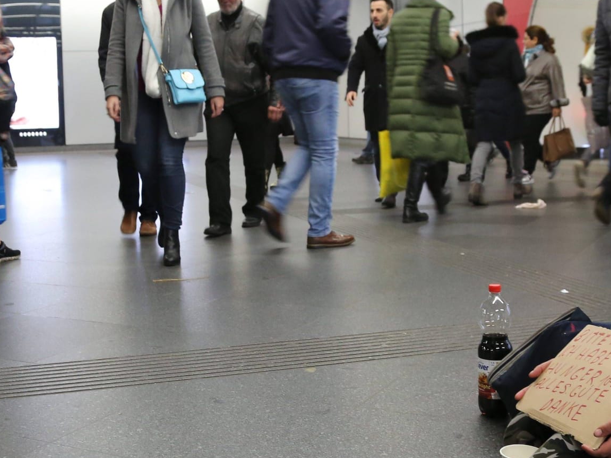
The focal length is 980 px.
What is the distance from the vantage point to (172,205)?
602 centimetres

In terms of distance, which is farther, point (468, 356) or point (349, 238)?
point (349, 238)

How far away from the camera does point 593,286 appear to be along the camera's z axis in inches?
199

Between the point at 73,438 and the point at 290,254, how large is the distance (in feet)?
11.3

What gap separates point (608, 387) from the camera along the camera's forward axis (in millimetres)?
2123

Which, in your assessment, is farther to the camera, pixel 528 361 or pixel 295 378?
pixel 295 378

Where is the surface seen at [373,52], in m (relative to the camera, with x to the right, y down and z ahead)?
(0.66, -1.69, 9.33)

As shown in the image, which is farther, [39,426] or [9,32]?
[9,32]

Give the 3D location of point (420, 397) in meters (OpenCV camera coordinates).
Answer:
(0.38, 0.56, 3.24)

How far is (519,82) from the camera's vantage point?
9151 millimetres

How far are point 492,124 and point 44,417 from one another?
261 inches

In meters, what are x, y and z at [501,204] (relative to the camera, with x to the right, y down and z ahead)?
(1.82, -0.23, 9.03)

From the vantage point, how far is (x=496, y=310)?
12.0 ft

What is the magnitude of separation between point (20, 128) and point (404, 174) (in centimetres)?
1690

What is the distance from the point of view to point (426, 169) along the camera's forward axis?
309 inches

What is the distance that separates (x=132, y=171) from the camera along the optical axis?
23.6 ft

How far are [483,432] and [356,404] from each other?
467mm

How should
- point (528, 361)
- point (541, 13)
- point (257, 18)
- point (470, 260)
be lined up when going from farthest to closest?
1. point (541, 13)
2. point (257, 18)
3. point (470, 260)
4. point (528, 361)

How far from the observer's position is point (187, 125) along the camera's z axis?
19.2ft

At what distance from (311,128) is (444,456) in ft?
12.5

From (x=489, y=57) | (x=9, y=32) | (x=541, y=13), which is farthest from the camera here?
(x=9, y=32)

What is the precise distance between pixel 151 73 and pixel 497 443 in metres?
3.69

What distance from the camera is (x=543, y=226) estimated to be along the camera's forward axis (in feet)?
24.4
